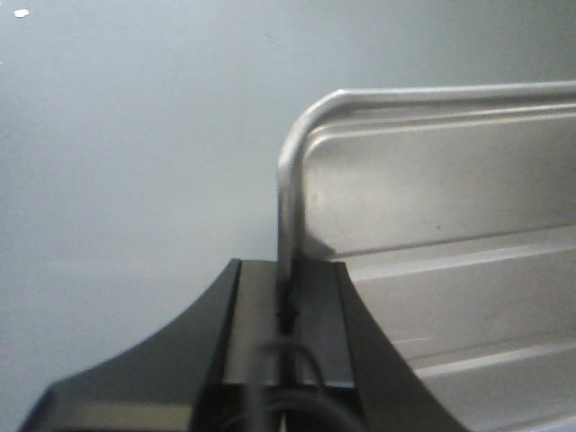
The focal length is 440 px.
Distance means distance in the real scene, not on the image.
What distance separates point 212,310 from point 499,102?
0.370 ft

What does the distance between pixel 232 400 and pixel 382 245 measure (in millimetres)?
88

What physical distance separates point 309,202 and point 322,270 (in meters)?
0.025

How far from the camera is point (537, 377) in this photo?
19.0 cm

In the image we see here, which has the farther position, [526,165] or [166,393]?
[526,165]

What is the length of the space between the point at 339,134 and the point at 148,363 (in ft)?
0.269

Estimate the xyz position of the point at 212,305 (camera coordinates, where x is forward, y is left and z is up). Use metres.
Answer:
(0.096, 0.014, -0.024)

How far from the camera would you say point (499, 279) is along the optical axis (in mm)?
173

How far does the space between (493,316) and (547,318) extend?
25 millimetres

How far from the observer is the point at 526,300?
18.0 centimetres

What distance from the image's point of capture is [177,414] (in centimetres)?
6.0

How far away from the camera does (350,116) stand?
129mm

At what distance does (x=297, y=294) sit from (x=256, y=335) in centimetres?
1.5

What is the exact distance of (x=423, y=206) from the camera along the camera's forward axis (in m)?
0.150

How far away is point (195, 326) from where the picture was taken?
0.285ft

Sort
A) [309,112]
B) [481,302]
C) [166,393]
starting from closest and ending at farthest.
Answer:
[166,393]
[309,112]
[481,302]

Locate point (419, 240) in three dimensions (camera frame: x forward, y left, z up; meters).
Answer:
(0.156, -0.050, -0.016)

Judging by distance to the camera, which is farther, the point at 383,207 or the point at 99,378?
the point at 383,207

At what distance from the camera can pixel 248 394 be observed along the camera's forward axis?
3.08 inches

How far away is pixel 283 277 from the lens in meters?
0.111

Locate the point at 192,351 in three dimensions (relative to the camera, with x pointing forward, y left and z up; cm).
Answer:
(7.7, 1.5, -2.7)

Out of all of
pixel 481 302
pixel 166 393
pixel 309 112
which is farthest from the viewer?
pixel 481 302
